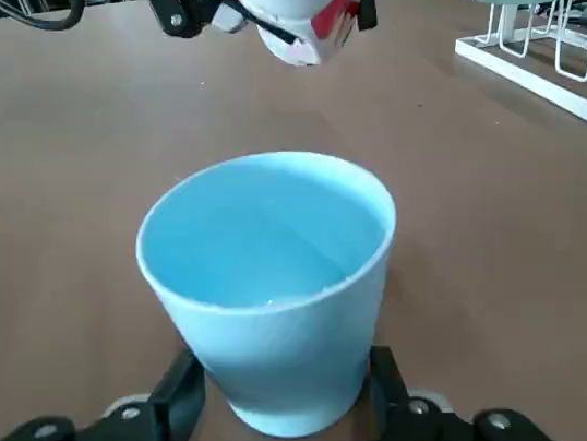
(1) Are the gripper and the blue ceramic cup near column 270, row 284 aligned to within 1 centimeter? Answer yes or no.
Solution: no
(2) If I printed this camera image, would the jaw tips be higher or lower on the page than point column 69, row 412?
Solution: higher
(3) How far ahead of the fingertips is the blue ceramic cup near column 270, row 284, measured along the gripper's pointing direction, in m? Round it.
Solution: 0.03 meters
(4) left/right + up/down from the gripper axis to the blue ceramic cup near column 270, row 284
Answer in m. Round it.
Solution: 0.01 meters to the left, 0.02 meters up
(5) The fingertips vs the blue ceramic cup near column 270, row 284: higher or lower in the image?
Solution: lower
